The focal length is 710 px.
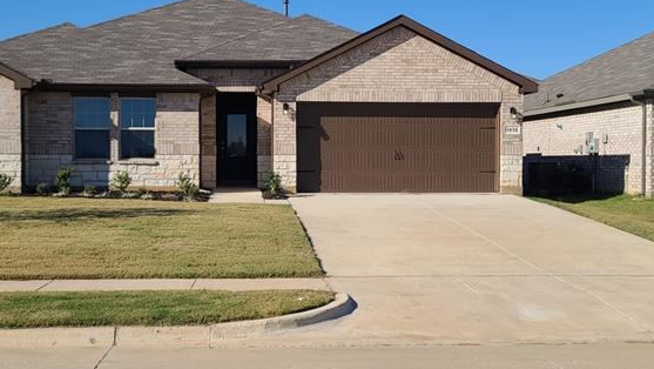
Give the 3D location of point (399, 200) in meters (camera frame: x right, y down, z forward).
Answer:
(1.83, 0.40, 18.03)

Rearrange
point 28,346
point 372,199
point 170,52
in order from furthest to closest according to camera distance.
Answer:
1. point 170,52
2. point 372,199
3. point 28,346

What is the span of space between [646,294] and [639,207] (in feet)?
31.2

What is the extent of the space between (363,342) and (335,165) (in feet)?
41.9

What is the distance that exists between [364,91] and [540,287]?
35.4 ft

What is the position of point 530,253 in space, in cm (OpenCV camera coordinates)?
(334, 113, 1183)

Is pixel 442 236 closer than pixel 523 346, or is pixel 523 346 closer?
pixel 523 346

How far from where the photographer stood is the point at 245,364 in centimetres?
617

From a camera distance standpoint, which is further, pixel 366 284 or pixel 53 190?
pixel 53 190

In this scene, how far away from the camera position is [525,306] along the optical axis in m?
8.48

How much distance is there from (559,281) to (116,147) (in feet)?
43.6

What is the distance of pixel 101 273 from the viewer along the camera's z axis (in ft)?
30.8

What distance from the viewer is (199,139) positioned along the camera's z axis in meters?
19.5

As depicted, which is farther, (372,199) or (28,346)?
(372,199)

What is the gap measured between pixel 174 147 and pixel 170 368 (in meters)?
13.9

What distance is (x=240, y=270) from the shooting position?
9.63 m

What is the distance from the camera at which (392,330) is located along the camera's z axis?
24.2ft

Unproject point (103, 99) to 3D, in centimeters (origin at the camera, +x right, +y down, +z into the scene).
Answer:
(-621, -237, 1941)

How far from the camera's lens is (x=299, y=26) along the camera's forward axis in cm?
2431

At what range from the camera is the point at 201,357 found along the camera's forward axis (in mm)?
6370

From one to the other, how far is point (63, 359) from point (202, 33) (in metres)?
19.0

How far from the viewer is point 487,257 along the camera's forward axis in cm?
1138

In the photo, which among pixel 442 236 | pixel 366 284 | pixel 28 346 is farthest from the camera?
pixel 442 236
